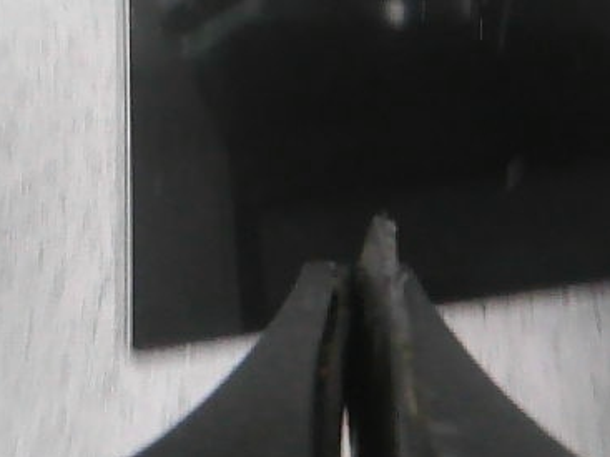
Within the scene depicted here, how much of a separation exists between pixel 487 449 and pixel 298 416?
0.018 metres

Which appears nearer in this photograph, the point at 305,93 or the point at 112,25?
the point at 305,93

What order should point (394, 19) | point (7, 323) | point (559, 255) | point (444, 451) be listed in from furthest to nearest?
point (394, 19) → point (7, 323) → point (559, 255) → point (444, 451)

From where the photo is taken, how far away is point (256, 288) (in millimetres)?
305

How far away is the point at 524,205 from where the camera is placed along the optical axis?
30.1 centimetres

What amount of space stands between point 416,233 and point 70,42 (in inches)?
6.84

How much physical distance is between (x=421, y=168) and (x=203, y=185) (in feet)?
0.279

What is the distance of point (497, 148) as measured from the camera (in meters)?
0.310

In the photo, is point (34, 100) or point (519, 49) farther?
point (34, 100)

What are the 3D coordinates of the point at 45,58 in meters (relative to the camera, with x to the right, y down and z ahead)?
(-0.111, -0.073, 0.355)

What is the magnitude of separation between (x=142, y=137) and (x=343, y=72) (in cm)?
8.6

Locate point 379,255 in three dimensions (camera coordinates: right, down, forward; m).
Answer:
(0.012, 0.004, 0.127)

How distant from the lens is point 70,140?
339 millimetres

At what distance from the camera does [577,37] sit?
322 millimetres

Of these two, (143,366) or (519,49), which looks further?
(519,49)

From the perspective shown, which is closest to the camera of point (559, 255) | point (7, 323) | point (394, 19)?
point (559, 255)

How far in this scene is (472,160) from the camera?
310 millimetres

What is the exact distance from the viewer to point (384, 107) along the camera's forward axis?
0.323 m

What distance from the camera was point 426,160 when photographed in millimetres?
313

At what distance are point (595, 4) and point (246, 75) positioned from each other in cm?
14.9

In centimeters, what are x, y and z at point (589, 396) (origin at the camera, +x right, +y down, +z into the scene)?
(9.6, 5.6, 27.8)

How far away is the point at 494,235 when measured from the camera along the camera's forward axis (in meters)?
0.299
